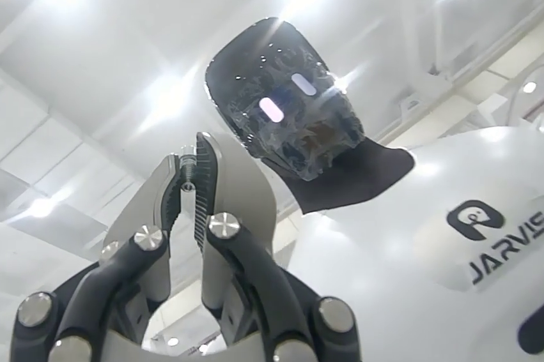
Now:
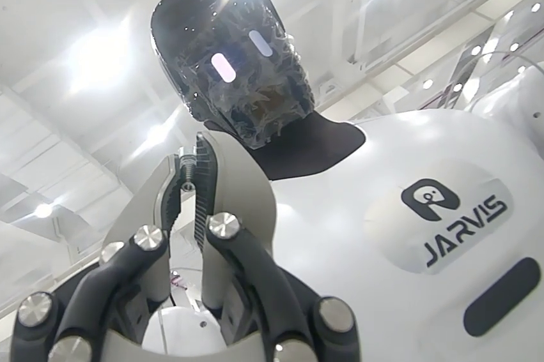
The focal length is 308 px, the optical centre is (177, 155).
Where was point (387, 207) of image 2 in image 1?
[433, 229]
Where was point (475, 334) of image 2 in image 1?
[532, 352]
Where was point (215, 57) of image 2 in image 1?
[263, 101]
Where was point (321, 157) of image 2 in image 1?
[372, 184]
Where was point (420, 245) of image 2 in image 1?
[465, 264]
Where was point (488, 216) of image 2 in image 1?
[534, 233]
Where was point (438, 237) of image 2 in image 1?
[483, 255]
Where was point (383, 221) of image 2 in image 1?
[429, 243]
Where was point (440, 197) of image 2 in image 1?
[485, 217]
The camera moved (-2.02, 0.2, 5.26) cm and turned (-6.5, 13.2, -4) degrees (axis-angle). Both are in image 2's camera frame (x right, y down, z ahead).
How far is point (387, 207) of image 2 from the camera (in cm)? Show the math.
Match in image 1: (433, 229)
Lens distortion: small
Without the rotation = (433, 229) rotated by (6.5, -13.2, 4) degrees = (324, 198)
Shift in x = 324 - 387 = -63 px
Pixels from centre = 324 - 177 = 147 px
Depth = (focal length * move right - pixels from centre * move ahead) / shift = (308 * (-2.02) - 147 * 5.26) / (-63) = (-622.16 - 773.22) / (-63) = -1395.38 / (-63) = 22.1 cm
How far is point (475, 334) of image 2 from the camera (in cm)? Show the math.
Match in image 1: (532, 352)
Lens distortion: too large to triangulate
Depth by eye: about 18.8 cm
